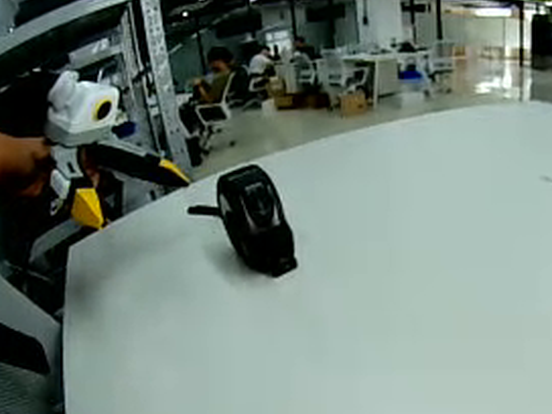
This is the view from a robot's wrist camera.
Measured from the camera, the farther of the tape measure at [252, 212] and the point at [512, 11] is the point at [512, 11].
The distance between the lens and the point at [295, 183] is 579 millimetres.
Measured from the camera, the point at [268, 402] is 236 millimetres away.
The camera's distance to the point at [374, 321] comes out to 278 millimetres.
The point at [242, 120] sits 5408 millimetres from the camera.
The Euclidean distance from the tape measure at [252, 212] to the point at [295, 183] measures 207 millimetres.
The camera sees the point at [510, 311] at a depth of 252 millimetres.
